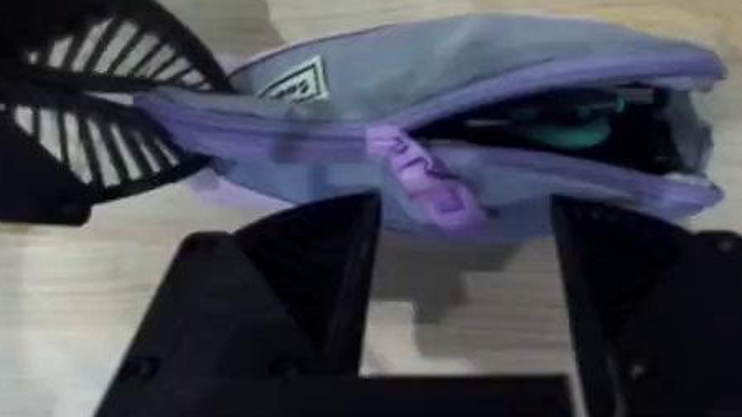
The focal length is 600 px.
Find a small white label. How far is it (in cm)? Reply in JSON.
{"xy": [302, 88], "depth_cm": 23.5}
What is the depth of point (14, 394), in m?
0.298
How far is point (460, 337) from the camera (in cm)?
28.5
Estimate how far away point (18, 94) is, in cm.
18.0
